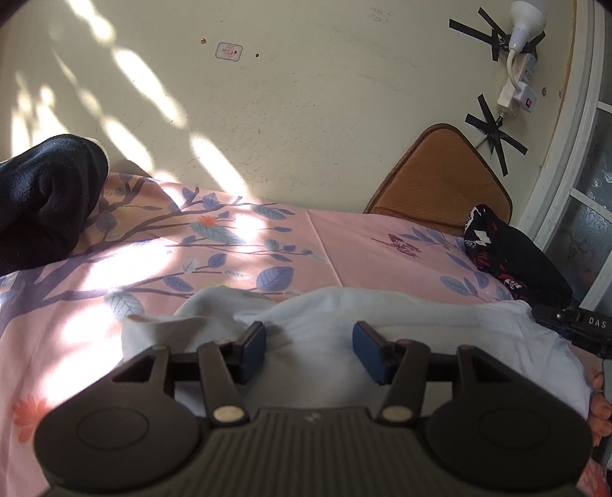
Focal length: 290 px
Q1. depth from camera for pixel (376,262)
Use centimetres. Roughly is fine. Don't use digits.
A1. thirty-four centimetres

Q2. Let me know the depth of the pink leaf-print bedsheet at (172,267). Use centimetres. Roughly is fine. Don't use digits.
A2. twenty-two centimetres

Q3. I'd like the distance from the camera to the taped power strip at (519,75). Use centimetres. Roughly is fine. Don't use digits.
A3. thirty-four centimetres

Q4. Tell me if pixel (145,135) is farther away than pixel (512,248). (Y/N)
A4. N

Q5. does the camera sit more than 20 centimetres from pixel (281,121)
(Y/N)
A5. Y

Q6. Find the distance between the pink leaf-print bedsheet at (172,267) and the taped power strip at (519,75). Use centimetres. Roughly is fine. Don't use digits.
A6. sixty-two centimetres

